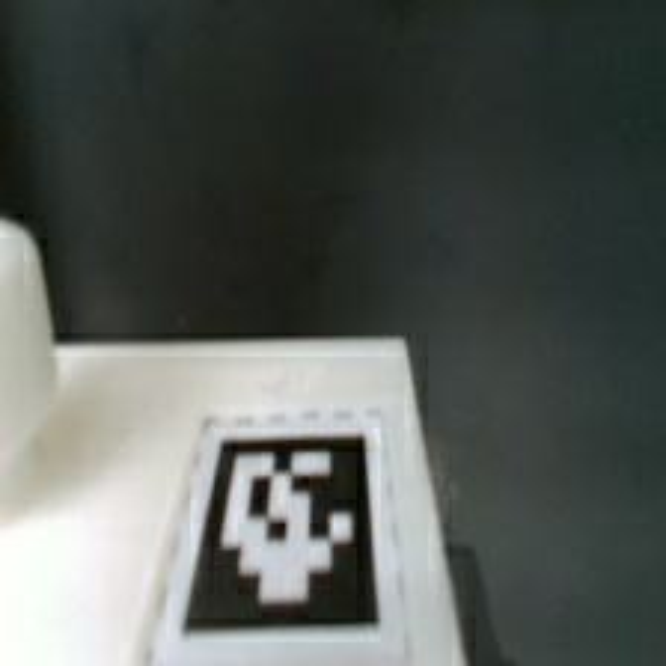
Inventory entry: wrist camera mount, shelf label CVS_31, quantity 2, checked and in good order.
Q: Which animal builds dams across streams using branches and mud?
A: The beaver
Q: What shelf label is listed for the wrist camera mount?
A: The shelf label listed is CVS_31.
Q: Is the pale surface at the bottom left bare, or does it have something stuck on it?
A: Something stuck on it
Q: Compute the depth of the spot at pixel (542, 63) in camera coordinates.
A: 11.6 centimetres
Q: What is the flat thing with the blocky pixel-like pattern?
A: It is a printed square marker tag, like the ones cameras use for tracking.
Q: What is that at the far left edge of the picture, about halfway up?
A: It is a smooth, pale, rounded piece that sticks up, and only part of it is in view.
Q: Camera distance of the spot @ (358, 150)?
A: 12.2 centimetres
